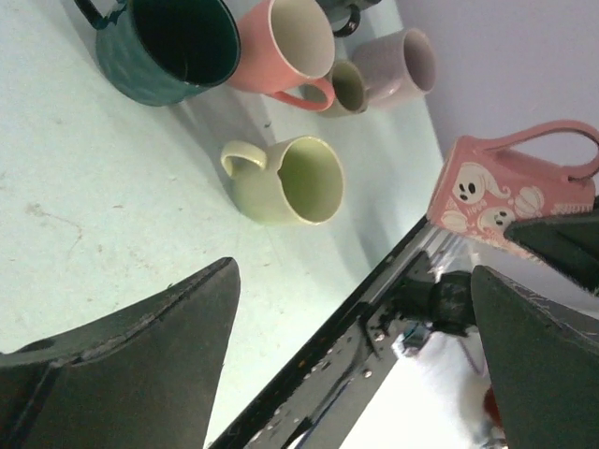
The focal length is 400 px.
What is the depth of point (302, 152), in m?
0.425
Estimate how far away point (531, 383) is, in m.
0.097
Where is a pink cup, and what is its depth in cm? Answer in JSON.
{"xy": [284, 27], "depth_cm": 39.5}
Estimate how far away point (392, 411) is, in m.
0.622
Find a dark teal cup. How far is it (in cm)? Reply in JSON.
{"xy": [167, 39], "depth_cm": 36.4}
